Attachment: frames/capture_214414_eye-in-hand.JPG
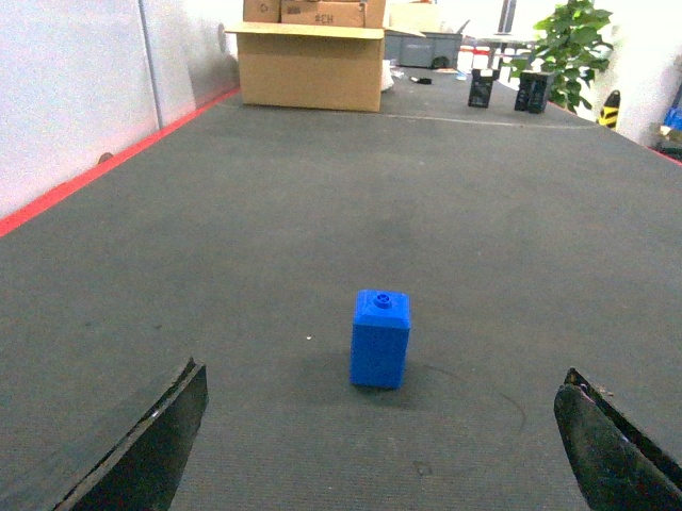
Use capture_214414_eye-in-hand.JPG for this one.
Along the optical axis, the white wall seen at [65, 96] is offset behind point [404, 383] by 15 inches.
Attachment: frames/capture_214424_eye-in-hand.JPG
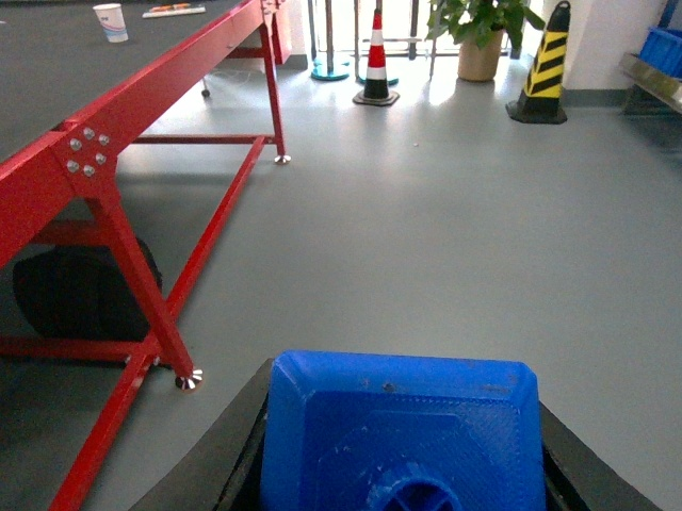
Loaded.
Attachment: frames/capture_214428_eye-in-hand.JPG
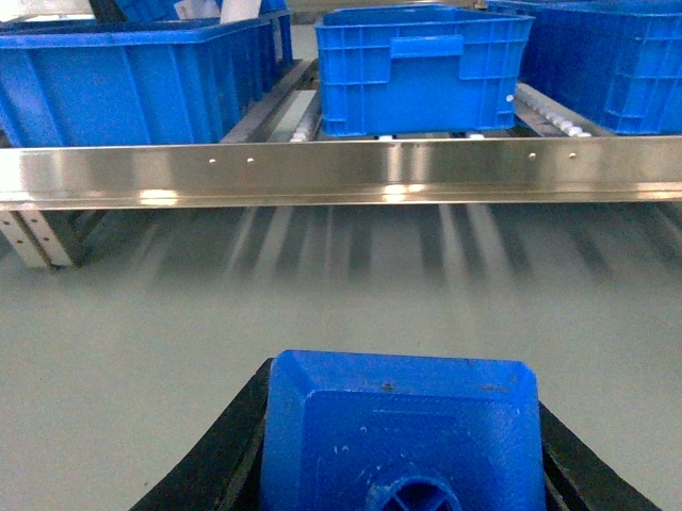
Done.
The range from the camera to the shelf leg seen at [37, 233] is 37 inches.
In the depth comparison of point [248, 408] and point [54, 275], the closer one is point [248, 408].
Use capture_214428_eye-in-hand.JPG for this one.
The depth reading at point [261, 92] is 36 inches.
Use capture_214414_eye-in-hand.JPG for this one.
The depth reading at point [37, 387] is 14 inches.
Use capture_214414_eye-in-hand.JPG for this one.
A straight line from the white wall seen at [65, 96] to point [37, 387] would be 24 inches long.
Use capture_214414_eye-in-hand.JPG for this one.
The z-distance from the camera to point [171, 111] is 46 inches.
